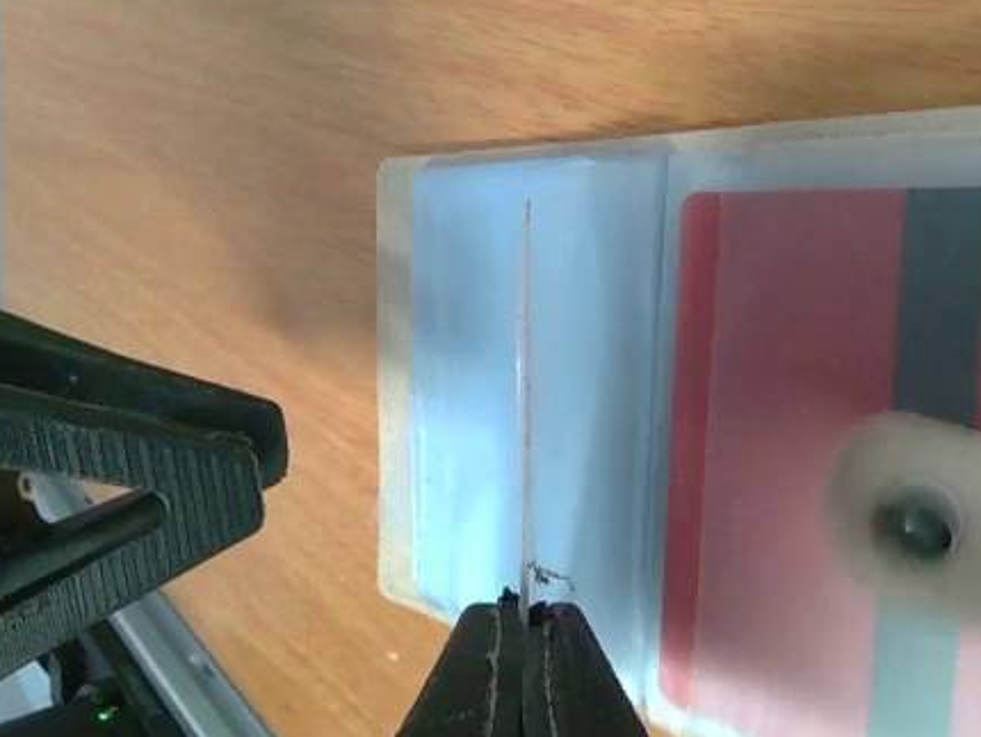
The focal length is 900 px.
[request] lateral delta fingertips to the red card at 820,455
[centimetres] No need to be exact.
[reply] 4 centimeters right, more or less.
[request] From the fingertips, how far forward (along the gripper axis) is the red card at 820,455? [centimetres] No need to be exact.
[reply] Approx. 4 centimeters.
